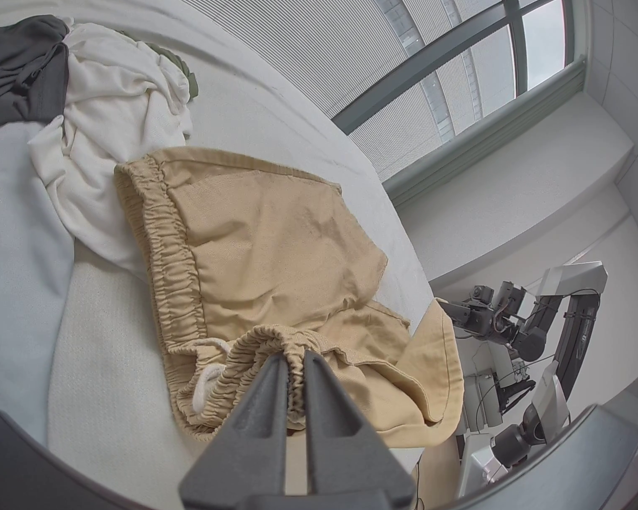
**What's the range from the camera to the spot at pixel (294, 238)?**
270 mm.

**What's the range from the camera to the spot at pixel (446, 215)?**
1762 mm.

**What distance is the spot at pixel (210, 225) from the camera at?**
143 mm.

**Of the spot at pixel (333, 199) and the spot at pixel (347, 247), is the latter farther from the camera?**
No.

**Tell me how far into the scene the spot at pixel (280, 342) sits, measured from the camera.**
83 mm.

